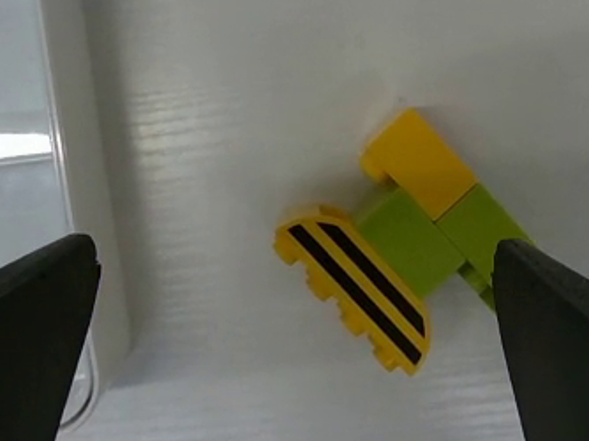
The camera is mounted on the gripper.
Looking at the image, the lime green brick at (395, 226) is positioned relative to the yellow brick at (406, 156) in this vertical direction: down.
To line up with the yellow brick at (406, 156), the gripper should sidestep right.
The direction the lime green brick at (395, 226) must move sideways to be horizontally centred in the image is left.
